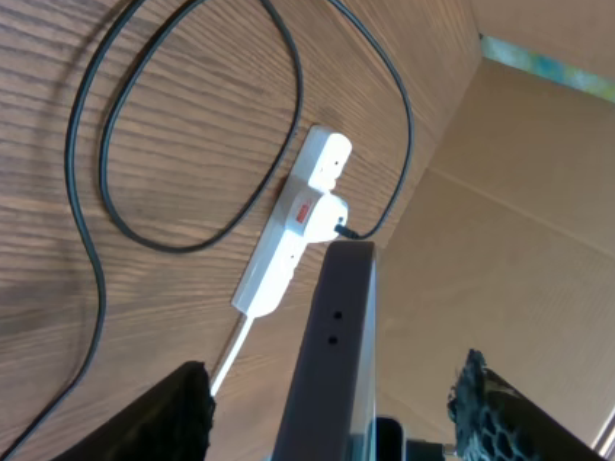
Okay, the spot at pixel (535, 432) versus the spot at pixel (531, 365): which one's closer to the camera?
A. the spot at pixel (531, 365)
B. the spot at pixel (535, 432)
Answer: B
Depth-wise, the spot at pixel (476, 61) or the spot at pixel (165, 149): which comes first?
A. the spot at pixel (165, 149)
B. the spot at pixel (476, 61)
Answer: A
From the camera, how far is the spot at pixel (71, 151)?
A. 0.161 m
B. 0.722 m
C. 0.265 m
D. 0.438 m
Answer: C
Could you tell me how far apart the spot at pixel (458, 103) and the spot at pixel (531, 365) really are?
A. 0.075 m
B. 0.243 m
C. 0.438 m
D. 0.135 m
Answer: C
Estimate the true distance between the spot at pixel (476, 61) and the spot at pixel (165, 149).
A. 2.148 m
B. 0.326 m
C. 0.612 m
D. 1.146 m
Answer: C
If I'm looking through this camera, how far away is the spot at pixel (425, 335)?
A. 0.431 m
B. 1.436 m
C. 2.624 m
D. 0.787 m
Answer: D
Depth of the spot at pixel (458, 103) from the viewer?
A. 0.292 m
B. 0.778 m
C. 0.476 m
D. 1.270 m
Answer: B
